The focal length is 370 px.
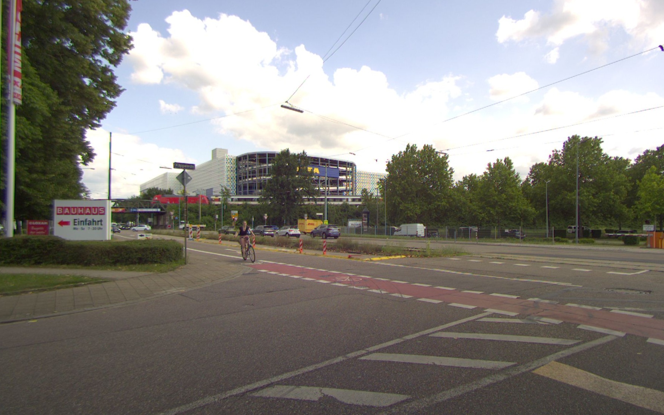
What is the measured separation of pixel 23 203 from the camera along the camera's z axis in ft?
68.6

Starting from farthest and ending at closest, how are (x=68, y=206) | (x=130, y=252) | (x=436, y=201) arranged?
(x=436, y=201)
(x=68, y=206)
(x=130, y=252)

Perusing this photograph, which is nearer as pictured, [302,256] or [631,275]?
[631,275]

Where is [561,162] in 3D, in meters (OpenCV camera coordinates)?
(39.78, -7.46, 63.74)

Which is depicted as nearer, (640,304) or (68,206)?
(640,304)

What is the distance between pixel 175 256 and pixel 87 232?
8812 millimetres

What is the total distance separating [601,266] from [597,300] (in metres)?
6.71

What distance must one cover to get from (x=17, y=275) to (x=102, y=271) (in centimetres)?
195

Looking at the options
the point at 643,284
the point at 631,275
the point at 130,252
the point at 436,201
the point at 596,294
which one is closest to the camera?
the point at 596,294

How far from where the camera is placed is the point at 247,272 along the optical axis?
1217 cm

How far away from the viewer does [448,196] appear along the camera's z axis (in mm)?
62641

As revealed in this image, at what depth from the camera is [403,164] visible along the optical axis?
6444 cm

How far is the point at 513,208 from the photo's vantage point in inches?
2456

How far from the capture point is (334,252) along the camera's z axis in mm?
18796

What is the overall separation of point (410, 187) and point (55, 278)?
57494 mm

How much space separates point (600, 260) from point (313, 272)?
37.4ft

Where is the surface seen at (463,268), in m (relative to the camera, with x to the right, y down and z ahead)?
(4.35, 1.95, 12.14)

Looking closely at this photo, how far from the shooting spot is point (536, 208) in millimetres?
66122

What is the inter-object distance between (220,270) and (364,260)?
5.62 meters

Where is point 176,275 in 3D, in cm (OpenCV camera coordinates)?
(-452, 189, 1073)

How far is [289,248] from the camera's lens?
2224 centimetres

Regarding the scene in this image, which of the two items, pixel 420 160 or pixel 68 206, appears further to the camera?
pixel 420 160

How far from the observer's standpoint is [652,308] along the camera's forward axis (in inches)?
246
